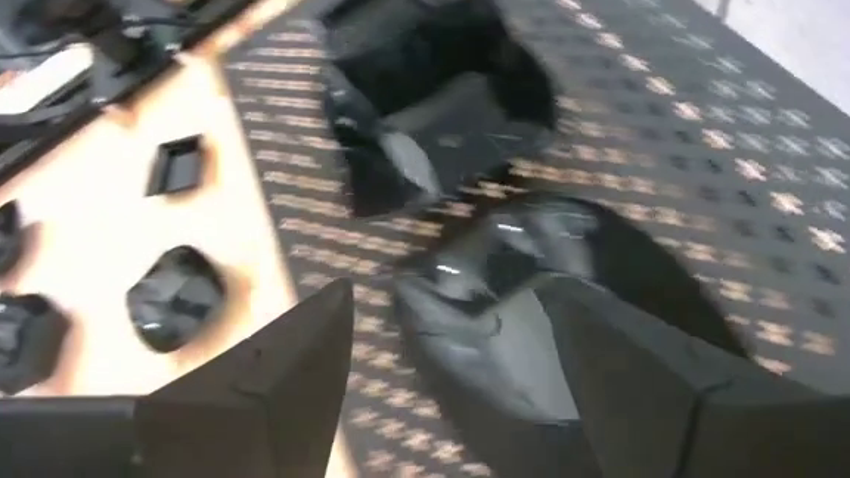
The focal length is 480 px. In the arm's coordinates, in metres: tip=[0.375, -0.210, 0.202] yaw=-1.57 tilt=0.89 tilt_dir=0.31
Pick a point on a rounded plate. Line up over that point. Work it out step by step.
Rounded plate: pixel (508, 348)
Spot straight below the gripper: (502, 342)
Error right in the image ≈ 0.002 m
Error up in the image ≈ -0.001 m
Image right, in the arm's axes = (cos(yaw), sin(yaw)) = (cos(-1.57), sin(-1.57)) = (0.001, -1.000)
Image up, in the arm's axes = (-sin(yaw), cos(yaw)) = (1.000, 0.001)
Move = error right · image right + error up · image up = 0.002 · (0.001, -1.000) + (-0.001) · (1.000, 0.001) = (-0.001, -0.002) m
Target = tip + move = (0.375, -0.210) + (-0.001, -0.002) = (0.374, -0.212) m
Length of the move = √((-0.001)² + (-0.002)²) = 0.002 m
Lined up to begin with (within 0.02 m)? 0.002 < 0.02, so yes
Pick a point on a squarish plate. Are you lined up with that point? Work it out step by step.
Squarish plate: pixel (424, 56)
Spot straight below the gripper: (502, 342)
Error right in the image ≈ -0.024 m
Error up in the image ≈ 0.129 m
Image right, in the arm's axes = (cos(yaw), sin(yaw)) = (cos(-1.57), sin(-1.57)) = (0.001, -1.000)
Image up, in the arm's axes = (-sin(yaw), cos(yaw)) = (1.000, 0.001)
Move = error right · image right + error up · image up = -0.024 · (0.001, -1.000) + 0.129 · (1.000, 0.001) = (0.129, 0.024) m
Target = tip + move = (0.375, -0.210) + (0.129, 0.024) = (0.504, -0.186) m
Length of the move = √(0.129² + 0.024²) = 0.131 m
Lined up (within 0.02 m)? 0.131 ≥ 0.02, so no
